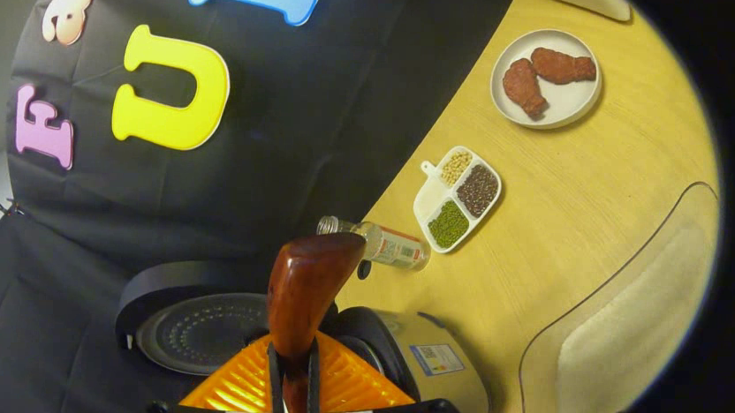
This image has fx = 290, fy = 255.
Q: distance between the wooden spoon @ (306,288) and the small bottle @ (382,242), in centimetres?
35.5cm.
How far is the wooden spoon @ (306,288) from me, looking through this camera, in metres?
0.091m.
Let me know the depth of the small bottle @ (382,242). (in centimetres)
44.1cm.
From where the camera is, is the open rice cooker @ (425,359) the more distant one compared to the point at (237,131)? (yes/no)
No.
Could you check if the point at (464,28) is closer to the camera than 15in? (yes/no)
No.
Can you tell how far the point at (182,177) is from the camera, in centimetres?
63.6cm.
